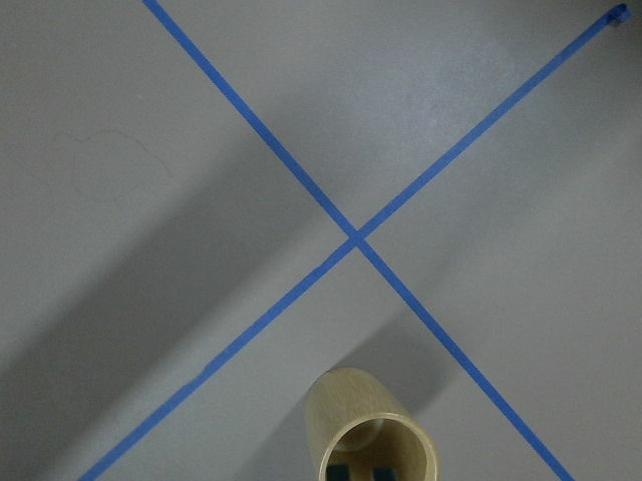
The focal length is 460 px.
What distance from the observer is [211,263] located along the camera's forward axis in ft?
1.379

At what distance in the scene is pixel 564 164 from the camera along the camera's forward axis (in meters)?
0.462

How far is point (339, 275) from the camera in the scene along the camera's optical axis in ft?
1.418

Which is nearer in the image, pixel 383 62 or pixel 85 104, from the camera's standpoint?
pixel 85 104

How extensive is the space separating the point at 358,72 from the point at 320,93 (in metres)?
0.043

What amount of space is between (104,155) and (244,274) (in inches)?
6.44

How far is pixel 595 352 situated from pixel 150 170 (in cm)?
45.8

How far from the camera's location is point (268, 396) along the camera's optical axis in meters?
0.419

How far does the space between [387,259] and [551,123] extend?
0.215 metres

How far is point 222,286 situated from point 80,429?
0.171 m

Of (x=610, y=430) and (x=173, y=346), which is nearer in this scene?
(x=173, y=346)

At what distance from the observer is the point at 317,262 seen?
0.431 meters

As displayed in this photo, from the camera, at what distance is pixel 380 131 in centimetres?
44.4

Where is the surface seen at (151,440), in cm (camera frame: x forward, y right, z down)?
(40.6, -14.9, 17.7)

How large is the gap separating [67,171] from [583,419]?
53.6cm

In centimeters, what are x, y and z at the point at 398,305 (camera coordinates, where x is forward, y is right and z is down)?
(43.6, 7.2, 6.2)

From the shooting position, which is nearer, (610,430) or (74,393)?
(74,393)

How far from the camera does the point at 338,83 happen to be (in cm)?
44.2

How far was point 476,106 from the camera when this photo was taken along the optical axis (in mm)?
455

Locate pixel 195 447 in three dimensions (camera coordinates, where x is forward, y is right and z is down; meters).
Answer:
(0.410, -0.112, 0.185)

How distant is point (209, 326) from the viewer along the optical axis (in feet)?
1.368
